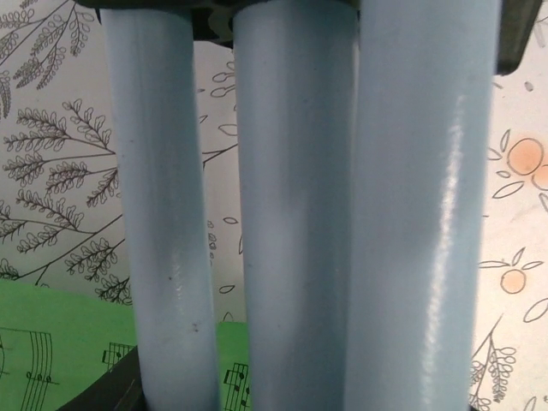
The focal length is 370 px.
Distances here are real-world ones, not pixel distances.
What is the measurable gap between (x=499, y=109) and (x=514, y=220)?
1.51 inches

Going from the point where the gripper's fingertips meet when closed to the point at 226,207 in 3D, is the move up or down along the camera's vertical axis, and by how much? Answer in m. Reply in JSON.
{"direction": "up", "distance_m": 0.033}

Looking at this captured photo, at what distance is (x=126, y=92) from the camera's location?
6.0 centimetres

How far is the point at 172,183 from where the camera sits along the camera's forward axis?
6.1cm

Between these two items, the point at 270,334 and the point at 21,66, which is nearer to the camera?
the point at 270,334

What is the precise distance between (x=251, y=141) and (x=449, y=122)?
0.029m

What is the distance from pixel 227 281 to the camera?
0.130 metres

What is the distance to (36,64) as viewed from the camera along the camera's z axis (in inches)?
5.23

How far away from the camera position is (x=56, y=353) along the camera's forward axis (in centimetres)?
12.3

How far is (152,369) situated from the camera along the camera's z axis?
0.213 feet

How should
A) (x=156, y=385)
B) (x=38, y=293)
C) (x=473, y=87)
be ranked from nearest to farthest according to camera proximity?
(x=473, y=87)
(x=156, y=385)
(x=38, y=293)

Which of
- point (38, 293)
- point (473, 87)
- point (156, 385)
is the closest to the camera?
point (473, 87)

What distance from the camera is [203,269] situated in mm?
65

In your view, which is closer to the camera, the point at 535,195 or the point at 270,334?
the point at 270,334

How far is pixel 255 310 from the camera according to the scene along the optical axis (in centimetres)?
6.5

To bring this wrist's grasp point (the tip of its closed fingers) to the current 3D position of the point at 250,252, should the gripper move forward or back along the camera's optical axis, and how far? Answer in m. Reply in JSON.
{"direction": "back", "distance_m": 0.031}

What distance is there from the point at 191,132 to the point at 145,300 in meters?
0.030

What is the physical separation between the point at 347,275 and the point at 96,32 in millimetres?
128

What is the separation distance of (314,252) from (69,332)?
0.105m

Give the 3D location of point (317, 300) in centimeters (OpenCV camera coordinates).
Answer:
(0.7, 1.6, 6.2)

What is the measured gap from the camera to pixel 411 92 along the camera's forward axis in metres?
0.045

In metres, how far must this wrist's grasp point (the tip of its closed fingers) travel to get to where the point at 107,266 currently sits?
0.070

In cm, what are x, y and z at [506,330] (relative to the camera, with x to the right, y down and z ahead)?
(7.9, 4.2, 12.7)

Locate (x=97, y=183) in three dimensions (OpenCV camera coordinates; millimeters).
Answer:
(-64, -8, 132)

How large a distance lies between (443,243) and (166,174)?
4.3cm

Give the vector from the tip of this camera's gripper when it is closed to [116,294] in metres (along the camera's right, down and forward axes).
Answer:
(-0.055, -0.002, 0.036)

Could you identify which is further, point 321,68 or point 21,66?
point 21,66
